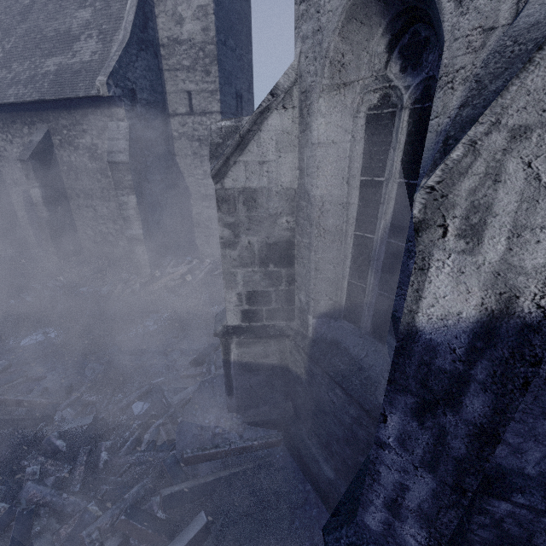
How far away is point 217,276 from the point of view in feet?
36.8

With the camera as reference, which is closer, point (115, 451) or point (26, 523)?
point (26, 523)

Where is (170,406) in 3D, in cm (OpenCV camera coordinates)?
(-215, 279, 571)

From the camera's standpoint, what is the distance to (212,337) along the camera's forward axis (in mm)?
7844

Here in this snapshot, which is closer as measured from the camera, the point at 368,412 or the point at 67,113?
the point at 368,412

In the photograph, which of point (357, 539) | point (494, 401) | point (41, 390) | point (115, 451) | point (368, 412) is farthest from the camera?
point (41, 390)

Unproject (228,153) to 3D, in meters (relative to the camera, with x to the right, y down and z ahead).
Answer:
(-0.56, -1.51, 3.44)

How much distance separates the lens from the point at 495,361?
1101 millimetres

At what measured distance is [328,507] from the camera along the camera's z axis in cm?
425

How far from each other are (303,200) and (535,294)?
9.49 ft

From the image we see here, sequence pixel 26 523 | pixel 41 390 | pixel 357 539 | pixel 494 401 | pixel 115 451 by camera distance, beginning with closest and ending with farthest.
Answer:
pixel 494 401 → pixel 357 539 → pixel 26 523 → pixel 115 451 → pixel 41 390

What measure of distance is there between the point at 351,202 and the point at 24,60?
16.4 m

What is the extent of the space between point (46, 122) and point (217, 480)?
1451cm

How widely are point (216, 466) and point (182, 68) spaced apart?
13.2m

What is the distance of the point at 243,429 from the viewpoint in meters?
5.21

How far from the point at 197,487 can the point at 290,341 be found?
2534mm

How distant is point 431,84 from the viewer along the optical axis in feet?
7.91

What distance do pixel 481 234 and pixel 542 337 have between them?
0.42 metres

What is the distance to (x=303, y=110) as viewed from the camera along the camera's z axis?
322cm

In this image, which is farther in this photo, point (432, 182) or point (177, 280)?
point (177, 280)

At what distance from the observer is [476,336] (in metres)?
1.12

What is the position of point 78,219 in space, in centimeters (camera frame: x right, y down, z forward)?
(-910, -250, 1280)

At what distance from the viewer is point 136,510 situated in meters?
3.69
